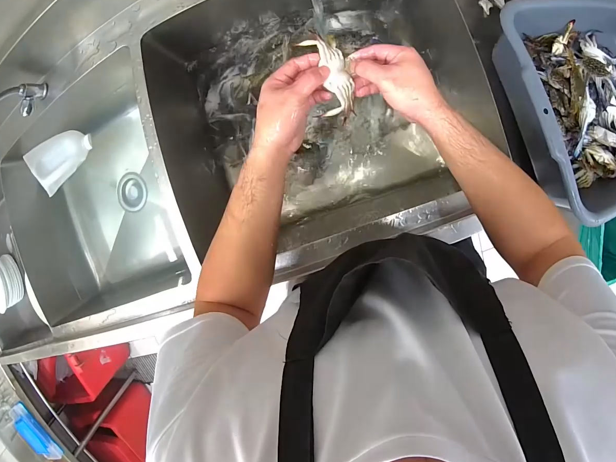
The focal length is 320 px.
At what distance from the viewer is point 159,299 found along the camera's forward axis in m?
0.596

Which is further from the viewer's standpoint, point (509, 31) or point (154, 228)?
point (154, 228)

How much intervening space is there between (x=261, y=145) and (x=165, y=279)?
0.645 metres

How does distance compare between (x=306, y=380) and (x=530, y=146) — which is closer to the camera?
(x=306, y=380)

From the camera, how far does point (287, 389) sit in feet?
0.673

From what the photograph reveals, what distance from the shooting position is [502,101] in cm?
45.6

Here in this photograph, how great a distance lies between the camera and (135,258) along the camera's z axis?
2.908 ft

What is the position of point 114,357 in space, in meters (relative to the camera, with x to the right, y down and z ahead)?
(-1.127, 0.706, 1.460)

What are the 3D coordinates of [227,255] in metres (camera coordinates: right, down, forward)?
(-0.100, 0.030, 0.386)

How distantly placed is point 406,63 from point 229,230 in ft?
0.956

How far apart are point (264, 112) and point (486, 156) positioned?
0.268 metres

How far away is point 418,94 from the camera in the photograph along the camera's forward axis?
0.323 meters

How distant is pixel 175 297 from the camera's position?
1.925 ft

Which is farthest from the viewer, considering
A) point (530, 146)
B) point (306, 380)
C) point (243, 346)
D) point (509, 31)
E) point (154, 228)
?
point (154, 228)

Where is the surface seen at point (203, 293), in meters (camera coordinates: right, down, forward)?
(-0.139, 0.082, 0.398)

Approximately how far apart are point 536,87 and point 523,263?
0.248m

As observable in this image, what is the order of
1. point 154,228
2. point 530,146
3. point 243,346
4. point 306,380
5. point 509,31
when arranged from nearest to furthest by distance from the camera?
1. point 306,380
2. point 243,346
3. point 509,31
4. point 530,146
5. point 154,228

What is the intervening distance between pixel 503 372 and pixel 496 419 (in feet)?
0.127

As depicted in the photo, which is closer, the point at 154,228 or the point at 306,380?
the point at 306,380

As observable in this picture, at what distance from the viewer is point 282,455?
0.162 metres

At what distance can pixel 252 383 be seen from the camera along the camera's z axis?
0.712ft

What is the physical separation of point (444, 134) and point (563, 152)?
19.1 centimetres

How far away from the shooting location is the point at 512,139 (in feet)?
1.539
